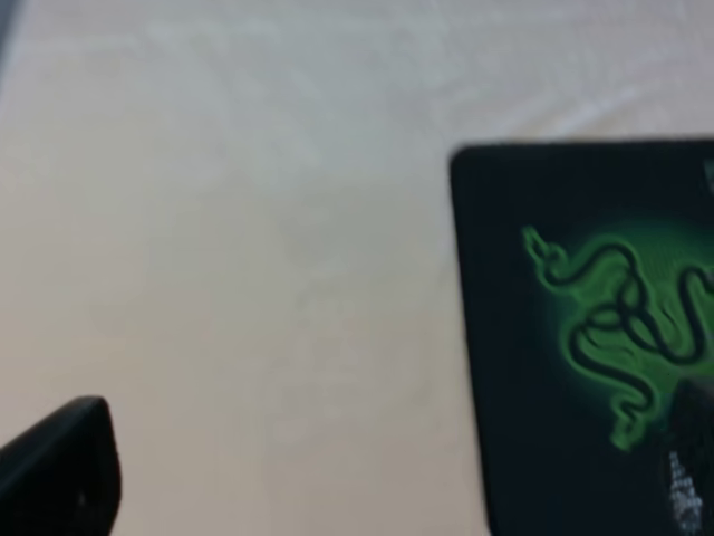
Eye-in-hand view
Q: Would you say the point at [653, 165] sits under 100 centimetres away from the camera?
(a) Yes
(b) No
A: (a) Yes
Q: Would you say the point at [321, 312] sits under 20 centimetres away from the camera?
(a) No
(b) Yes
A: (a) No
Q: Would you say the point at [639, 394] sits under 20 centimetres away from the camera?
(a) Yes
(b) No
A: (b) No
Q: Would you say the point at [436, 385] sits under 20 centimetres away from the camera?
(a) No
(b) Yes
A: (a) No
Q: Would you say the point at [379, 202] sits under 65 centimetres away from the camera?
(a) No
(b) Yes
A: (b) Yes
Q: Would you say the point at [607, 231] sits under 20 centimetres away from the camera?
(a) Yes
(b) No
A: (b) No
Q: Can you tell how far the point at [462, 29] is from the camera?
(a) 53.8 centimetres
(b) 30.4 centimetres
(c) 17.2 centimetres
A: (a) 53.8 centimetres
